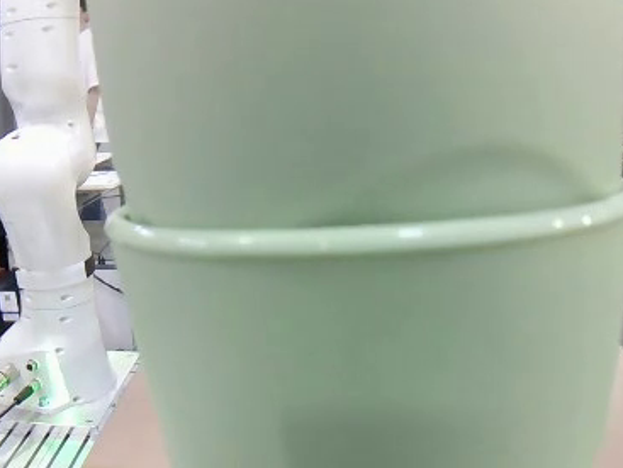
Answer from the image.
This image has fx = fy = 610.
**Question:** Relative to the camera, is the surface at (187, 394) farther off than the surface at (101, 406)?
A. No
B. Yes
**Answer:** A

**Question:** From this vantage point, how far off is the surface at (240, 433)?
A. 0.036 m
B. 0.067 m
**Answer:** B

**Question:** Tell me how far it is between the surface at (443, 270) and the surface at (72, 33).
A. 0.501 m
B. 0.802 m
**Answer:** B

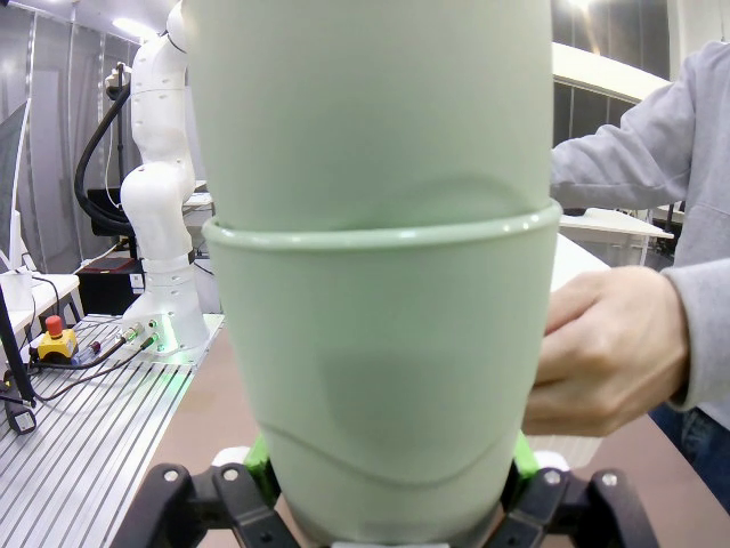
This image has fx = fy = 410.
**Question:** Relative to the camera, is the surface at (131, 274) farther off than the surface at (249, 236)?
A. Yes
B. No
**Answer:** A

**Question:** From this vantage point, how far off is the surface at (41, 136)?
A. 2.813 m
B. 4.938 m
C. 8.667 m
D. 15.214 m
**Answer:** A

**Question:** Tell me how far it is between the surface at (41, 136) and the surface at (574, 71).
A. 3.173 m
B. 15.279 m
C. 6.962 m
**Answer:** C

